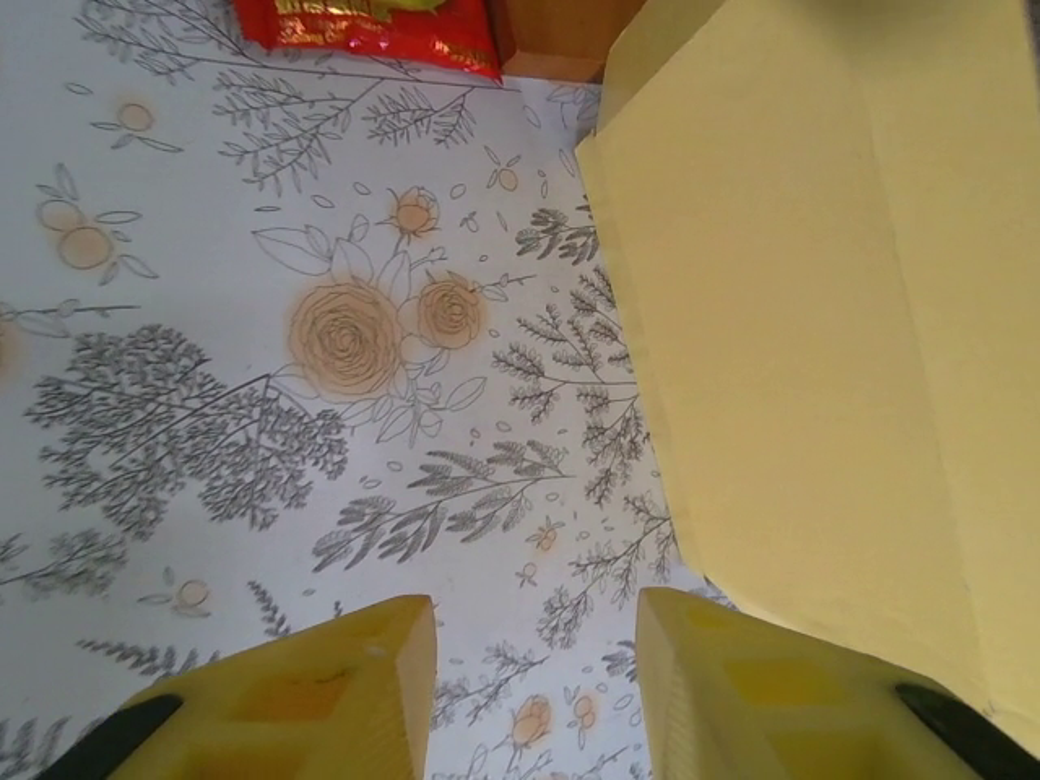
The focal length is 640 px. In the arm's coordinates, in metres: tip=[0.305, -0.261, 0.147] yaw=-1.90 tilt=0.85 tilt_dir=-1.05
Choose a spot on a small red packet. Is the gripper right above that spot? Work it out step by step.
Small red packet: at (449, 36)
Where the gripper would land: (286, 553)
Offset right in the image ≈ 0.046 m
Offset up in the image ≈ 0.185 m
Image right, in the arm's axes = (cos(yaw), sin(yaw)) = (cos(-1.90), sin(-1.90)) = (-0.323, -0.946)
Image up, in the arm's axes = (-sin(yaw), cos(yaw)) = (0.946, -0.323)
Move = offset right × image right + offset up × image up = 0.046 × (-0.323, -0.946) + 0.185 × (0.946, -0.323) = (0.160, -0.103) m
Goal = tip + move = (0.305, -0.261) + (0.160, -0.103) = (0.465, -0.364) m
Length of the move = √(0.160² + (-0.103)²) = 0.190 m
Lined up (within 0.02 m)? 0.190 ≥ 0.02, so no
